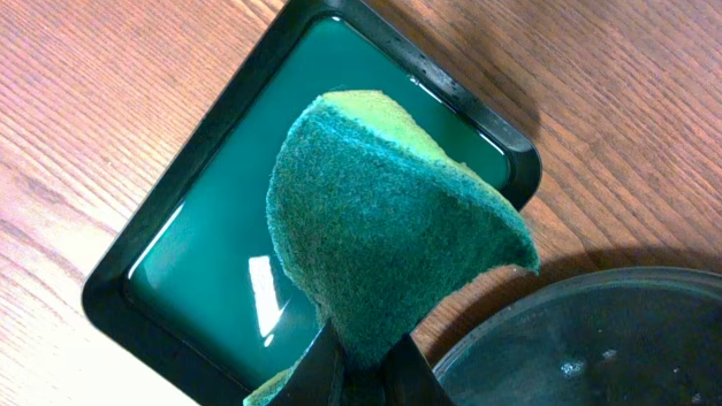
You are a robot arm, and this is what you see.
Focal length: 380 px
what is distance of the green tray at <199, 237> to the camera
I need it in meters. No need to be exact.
Approx. 0.28 meters.
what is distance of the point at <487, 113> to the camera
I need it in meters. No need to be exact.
Approx. 0.23 meters.
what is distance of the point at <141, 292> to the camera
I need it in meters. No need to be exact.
Approx. 0.28 meters.
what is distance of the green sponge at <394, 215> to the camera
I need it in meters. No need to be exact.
Approx. 0.07 meters.
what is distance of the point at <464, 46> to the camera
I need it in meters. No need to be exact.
Approx. 0.26 meters.
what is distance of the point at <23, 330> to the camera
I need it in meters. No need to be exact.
Approx. 0.29 meters.
